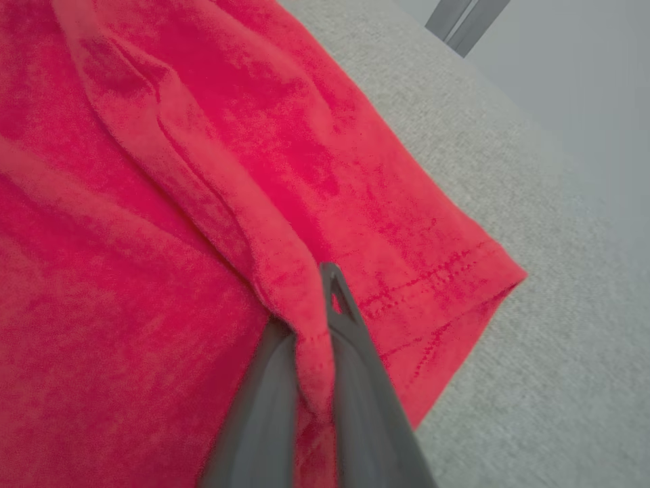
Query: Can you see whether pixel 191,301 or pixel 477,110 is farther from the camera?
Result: Pixel 477,110.
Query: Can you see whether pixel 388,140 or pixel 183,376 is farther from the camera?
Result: Pixel 388,140.
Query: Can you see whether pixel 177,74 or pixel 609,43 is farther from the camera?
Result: Pixel 609,43.
